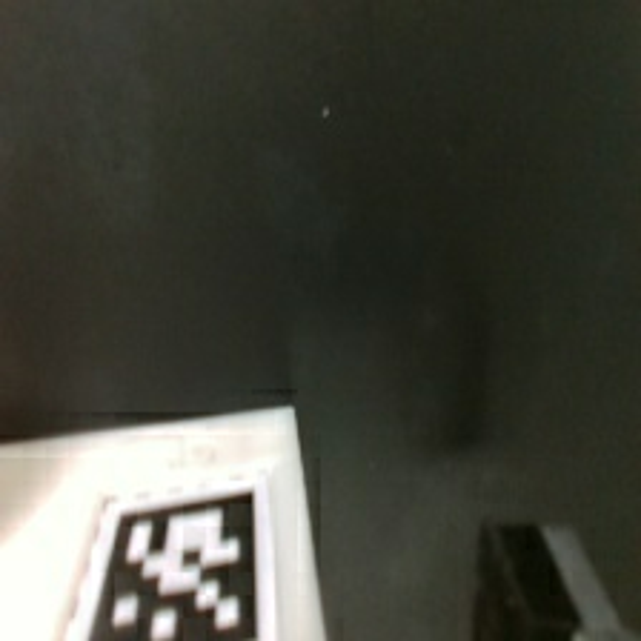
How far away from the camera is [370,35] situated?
78 millimetres

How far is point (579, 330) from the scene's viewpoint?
0.096 metres

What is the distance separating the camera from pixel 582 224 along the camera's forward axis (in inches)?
3.62

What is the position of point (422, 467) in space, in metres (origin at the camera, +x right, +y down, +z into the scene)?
(0.020, 0.018, 0.095)

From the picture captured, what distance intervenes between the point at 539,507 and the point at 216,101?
0.084 metres

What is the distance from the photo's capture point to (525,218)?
89mm

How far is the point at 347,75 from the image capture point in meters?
0.079

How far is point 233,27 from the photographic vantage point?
0.074 metres

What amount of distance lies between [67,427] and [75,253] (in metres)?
0.018

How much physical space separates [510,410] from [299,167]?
0.054 meters

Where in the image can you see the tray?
[173, 545]

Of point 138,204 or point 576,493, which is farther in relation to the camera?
point 576,493

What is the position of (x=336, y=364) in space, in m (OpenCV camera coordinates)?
(0.002, 0.005, 0.088)

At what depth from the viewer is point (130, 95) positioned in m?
0.073

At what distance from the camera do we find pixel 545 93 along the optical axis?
8.6 cm

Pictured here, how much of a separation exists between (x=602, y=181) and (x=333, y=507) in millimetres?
66

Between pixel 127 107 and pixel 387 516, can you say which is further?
pixel 387 516

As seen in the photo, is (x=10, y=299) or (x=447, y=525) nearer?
(x=10, y=299)
